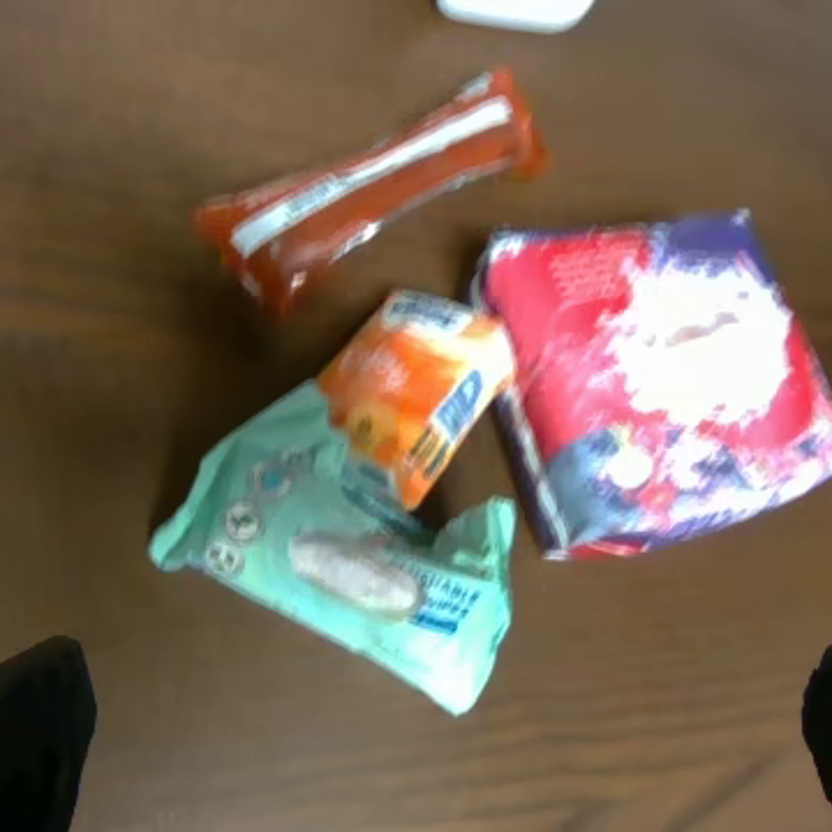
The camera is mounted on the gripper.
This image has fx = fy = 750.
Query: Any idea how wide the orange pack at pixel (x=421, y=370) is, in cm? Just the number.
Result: 5.0
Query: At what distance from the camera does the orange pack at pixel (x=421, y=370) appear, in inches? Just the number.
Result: 10.2
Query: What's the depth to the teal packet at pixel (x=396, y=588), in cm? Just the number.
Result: 23.0
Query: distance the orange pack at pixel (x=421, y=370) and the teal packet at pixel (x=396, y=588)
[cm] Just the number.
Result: 7.4
